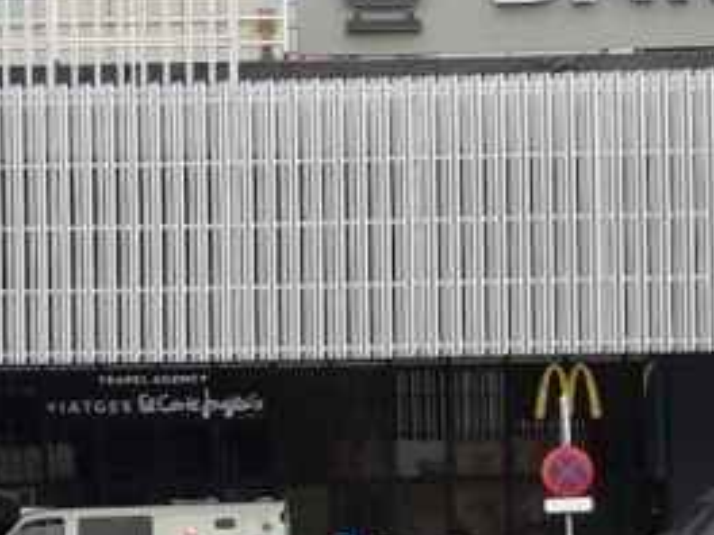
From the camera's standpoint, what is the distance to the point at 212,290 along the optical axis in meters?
34.9

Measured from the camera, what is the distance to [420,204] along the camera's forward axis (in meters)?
35.0

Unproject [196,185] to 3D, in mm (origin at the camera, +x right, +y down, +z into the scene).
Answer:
(-1884, -967, 34847)

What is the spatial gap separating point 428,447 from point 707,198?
810cm

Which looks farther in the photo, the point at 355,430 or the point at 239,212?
the point at 355,430

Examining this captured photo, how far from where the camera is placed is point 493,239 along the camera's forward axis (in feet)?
115

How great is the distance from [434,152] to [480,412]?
24.8 ft

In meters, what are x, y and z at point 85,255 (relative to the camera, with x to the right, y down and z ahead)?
(-3.18, -0.14, 34.76)

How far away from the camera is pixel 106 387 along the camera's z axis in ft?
134

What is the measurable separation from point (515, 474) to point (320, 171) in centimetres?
840

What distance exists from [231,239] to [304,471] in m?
7.58

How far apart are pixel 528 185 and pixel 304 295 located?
115 inches

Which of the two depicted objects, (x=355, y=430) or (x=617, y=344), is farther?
(x=355, y=430)

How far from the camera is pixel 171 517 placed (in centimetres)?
3663

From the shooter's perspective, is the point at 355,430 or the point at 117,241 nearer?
the point at 117,241

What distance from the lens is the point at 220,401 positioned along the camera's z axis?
4121 cm

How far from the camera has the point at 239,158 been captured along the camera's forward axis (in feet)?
114

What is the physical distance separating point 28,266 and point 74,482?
23.3ft

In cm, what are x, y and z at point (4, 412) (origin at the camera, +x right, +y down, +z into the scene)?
(-491, 201, 4124)

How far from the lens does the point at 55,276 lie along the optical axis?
114 feet

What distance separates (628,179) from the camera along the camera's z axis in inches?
1376
